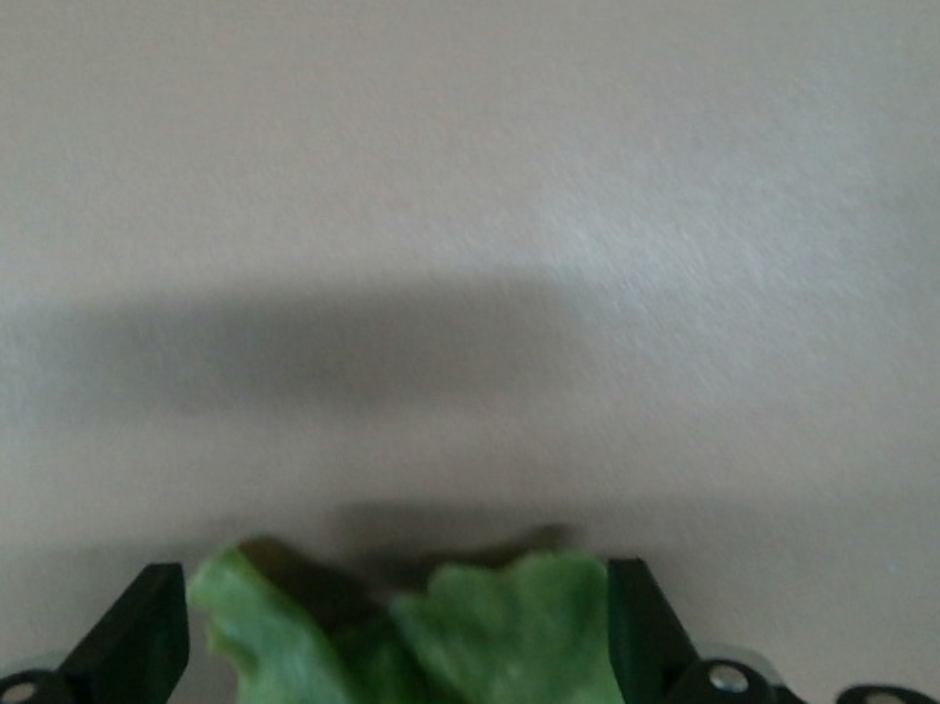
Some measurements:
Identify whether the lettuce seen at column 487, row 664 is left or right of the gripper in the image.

Right

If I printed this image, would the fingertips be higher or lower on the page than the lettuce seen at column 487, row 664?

Higher

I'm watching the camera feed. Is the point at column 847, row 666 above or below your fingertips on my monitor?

Below

